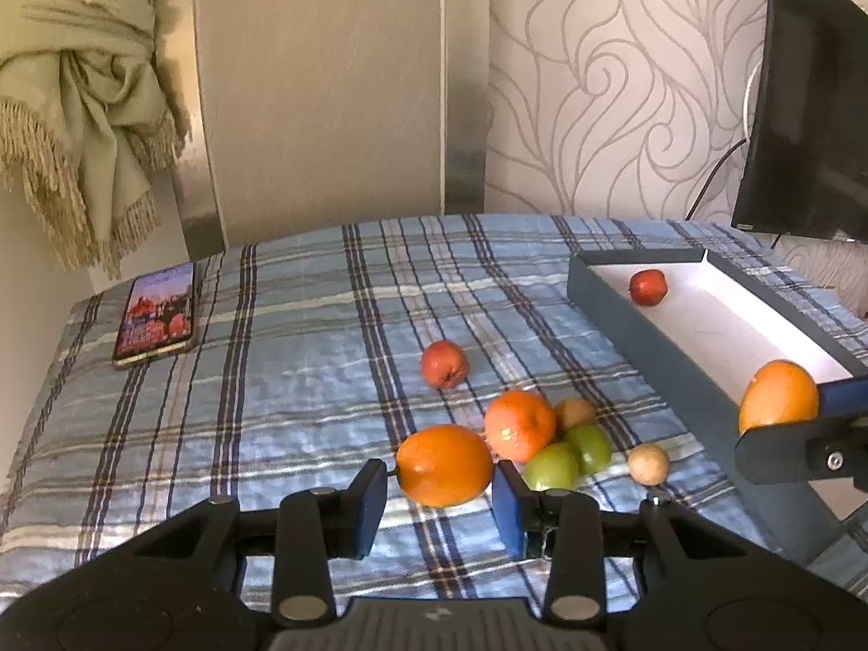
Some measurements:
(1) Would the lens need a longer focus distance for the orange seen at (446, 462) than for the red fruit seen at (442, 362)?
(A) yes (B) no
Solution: B
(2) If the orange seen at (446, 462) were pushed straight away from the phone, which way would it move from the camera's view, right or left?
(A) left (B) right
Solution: B
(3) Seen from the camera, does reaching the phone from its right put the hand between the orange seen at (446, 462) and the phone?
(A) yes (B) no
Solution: A
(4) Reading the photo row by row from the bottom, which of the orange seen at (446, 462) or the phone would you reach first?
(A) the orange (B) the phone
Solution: A
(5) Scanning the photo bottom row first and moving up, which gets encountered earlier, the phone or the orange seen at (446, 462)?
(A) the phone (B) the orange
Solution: B
